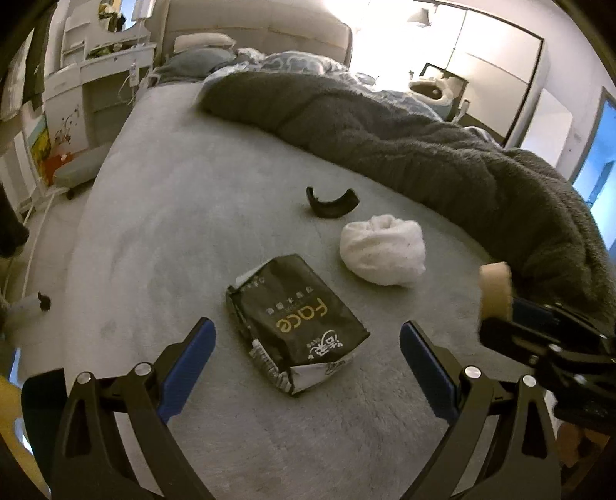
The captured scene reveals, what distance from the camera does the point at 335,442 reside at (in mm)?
93

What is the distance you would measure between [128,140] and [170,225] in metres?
0.280

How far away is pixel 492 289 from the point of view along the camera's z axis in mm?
102

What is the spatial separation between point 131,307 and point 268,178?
186 mm

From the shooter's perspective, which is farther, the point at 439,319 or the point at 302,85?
the point at 302,85

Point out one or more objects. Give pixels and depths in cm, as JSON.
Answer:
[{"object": "grey bed sheet", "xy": [193, 231], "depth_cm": 17.3}, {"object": "crumpled white tissue ball", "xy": [383, 249], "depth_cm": 15.4}, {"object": "black snack wrapper", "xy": [298, 325], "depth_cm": 12.2}, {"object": "dark fuzzy blanket", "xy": [422, 145], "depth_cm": 26.1}]

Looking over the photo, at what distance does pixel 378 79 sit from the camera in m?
1.757

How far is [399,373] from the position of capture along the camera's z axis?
0.127 metres

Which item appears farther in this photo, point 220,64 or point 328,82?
point 220,64

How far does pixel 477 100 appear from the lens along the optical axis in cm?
123.1

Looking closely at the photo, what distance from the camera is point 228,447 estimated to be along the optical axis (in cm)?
8.2

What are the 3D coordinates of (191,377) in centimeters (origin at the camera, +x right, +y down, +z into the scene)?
(-4.7, 5.0, 7.9)

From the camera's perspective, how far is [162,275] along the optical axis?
140mm

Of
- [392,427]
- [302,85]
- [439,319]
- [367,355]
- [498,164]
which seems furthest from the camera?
[302,85]

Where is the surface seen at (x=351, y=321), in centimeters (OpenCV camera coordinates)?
(2.5, 3.7, 12.7)

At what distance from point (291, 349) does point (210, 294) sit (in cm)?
6.5

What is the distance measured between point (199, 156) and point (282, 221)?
0.159 m

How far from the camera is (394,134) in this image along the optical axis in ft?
1.109
